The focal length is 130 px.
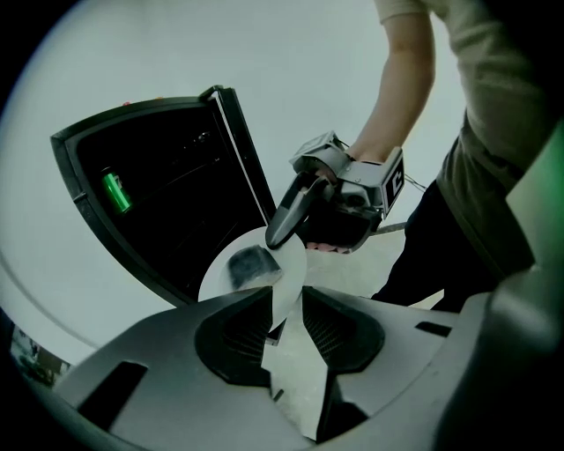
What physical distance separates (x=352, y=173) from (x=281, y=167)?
0.647m

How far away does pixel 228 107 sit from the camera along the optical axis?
10.29 inches

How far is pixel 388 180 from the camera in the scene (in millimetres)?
105

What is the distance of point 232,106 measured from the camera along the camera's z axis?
0.865ft

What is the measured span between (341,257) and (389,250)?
386 mm

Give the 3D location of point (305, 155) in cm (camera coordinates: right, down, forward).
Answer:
(2.4, -8.5, 15.3)

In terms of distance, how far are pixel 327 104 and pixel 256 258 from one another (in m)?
0.749

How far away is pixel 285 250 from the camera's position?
0.479 feet

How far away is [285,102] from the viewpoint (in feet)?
1.652

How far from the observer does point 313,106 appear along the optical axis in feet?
1.667

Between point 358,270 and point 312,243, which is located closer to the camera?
point 312,243

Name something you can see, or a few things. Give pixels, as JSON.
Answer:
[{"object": "open fridge", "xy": [177, 225]}, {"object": "green can", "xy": [116, 191]}, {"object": "white plate", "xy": [286, 272]}]

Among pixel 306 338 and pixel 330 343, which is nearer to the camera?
pixel 330 343

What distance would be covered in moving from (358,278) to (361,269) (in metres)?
0.080

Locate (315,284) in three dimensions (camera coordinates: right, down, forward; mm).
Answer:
(190, 400, 819)

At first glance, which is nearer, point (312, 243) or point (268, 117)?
point (312, 243)

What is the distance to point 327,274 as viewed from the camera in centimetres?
85.6

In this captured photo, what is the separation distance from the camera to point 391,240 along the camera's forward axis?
0.903 metres
